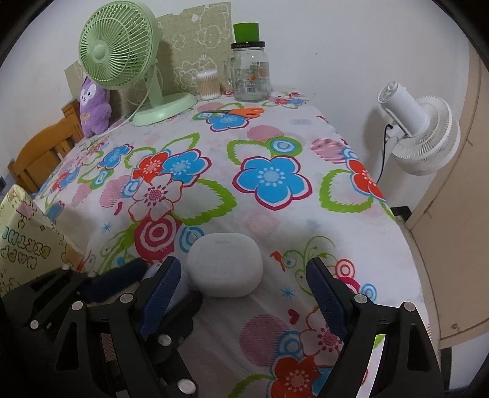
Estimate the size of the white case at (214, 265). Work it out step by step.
Physical size: about 5.2 cm
Opposite edges: (185, 265), (263, 265)
Apparent size = 263 - 185 = 78 px
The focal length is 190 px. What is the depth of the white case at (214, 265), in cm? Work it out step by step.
Depth = focal length * physical size / apparent size = 190 * 5.2 / 78 = 12.7 cm
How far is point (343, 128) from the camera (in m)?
0.54
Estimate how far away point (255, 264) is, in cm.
11.7
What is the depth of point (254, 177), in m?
0.20
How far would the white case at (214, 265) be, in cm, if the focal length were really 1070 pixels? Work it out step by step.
Depth = focal length * physical size / apparent size = 1070 * 5.2 / 78 = 71.3 cm
